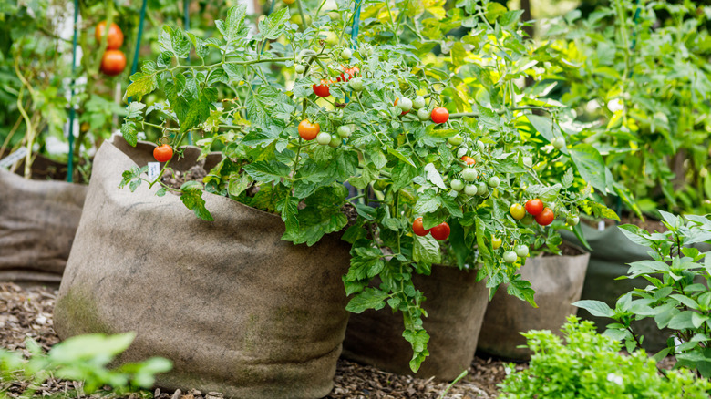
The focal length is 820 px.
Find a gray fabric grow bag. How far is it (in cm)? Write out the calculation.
Position in the image: (526, 317)
Edge pixels: (484, 352), (587, 253)
Size in the image = √((587 - 484)² + (352 - 253)²) = 143 px
Actual size ≈ 28.9 cm
Distance = focal length × actual size / size in the image = 820 × 28.9 / 143 = 165.7 cm
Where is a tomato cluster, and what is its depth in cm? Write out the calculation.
Position in the image: (112, 48)
Edge pixels: (105, 21), (116, 75)
Size in the image = √((116 - 105)² + (75 - 21)²) = 55 px
Actual size ≈ 12.9 cm
Distance = focal length × actual size / size in the image = 820 × 12.9 / 55 = 192.3 cm
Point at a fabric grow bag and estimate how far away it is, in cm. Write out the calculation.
Position in the image: (439, 323)
Edge pixels: (346, 358), (487, 300)
Size in the image = √((487 - 346)² + (358 - 300)²) = 152 px
Actual size ≈ 28.3 cm
Distance = focal length × actual size / size in the image = 820 × 28.3 / 152 = 152.7 cm
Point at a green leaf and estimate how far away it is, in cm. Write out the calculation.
Position in the image: (589, 165)
Edge pixels: (577, 144), (604, 191)
Size in the image = √((604 - 577)² + (191 - 144)²) = 54 px
Actual size ≈ 9.6 cm
Distance = focal length × actual size / size in the image = 820 × 9.6 / 54 = 145.8 cm
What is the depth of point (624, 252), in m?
1.774
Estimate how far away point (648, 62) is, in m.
1.856
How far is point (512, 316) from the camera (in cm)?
165.5
